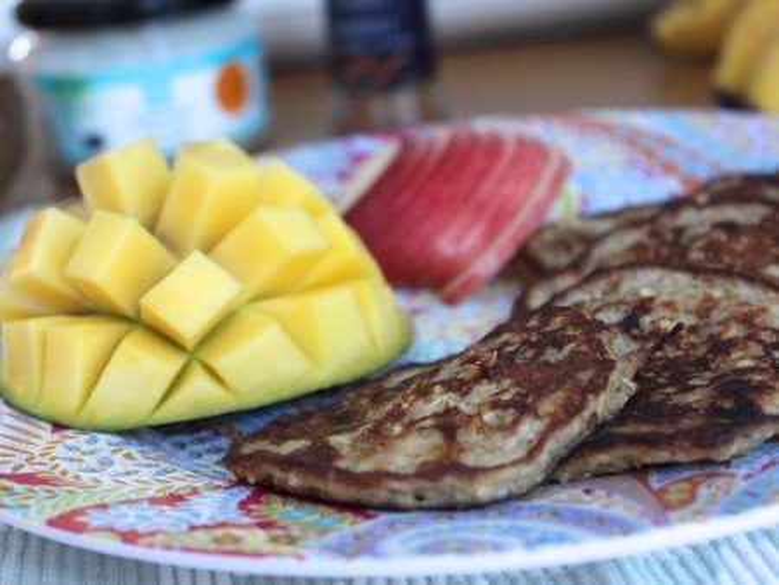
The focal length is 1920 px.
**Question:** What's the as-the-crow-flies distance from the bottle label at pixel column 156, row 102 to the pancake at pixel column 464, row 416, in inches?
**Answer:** 9.6

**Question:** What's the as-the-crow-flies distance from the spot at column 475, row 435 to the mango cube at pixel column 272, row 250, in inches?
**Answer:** 3.4

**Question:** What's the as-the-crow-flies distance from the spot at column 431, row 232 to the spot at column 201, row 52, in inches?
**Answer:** 4.9

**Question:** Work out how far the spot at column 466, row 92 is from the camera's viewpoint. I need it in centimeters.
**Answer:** 75.5

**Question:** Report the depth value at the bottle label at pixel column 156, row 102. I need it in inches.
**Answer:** 24.5

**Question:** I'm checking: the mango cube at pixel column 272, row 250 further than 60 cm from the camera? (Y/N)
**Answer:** N

